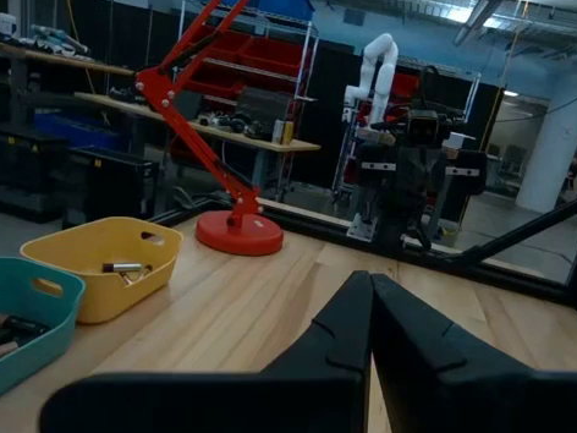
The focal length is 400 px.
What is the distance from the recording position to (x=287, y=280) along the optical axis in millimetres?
572

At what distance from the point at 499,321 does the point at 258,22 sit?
3.713 metres

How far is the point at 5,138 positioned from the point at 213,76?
68.56 inches

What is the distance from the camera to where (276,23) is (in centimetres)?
364.9

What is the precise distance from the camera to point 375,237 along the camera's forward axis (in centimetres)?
74.4

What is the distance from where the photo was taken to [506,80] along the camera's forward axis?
153.41 inches

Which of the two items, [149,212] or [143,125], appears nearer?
[149,212]

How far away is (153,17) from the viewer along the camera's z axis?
3926mm

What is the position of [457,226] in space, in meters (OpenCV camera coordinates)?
(1.539, 0.094, 3.448)

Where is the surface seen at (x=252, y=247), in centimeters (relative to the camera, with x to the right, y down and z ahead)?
(-5.4, 4.9, 63.0)

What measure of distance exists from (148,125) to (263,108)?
1.028 m

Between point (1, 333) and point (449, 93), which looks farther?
point (449, 93)

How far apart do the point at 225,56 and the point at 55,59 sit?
51.48 inches

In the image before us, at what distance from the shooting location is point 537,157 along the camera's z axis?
390.7cm

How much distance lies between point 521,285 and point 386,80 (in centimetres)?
208.0

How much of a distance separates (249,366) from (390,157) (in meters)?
0.362

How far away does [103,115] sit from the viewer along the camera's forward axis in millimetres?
3353

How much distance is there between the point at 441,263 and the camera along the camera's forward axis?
71.6 centimetres

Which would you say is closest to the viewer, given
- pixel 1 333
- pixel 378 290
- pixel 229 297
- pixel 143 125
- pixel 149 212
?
pixel 378 290

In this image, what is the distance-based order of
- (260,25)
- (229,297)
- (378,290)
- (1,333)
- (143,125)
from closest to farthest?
(378,290), (1,333), (229,297), (143,125), (260,25)

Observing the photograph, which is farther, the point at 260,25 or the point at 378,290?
the point at 260,25

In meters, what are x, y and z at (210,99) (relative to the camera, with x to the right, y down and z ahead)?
(-0.609, -0.932, 3.248)

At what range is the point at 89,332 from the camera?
1.288 ft
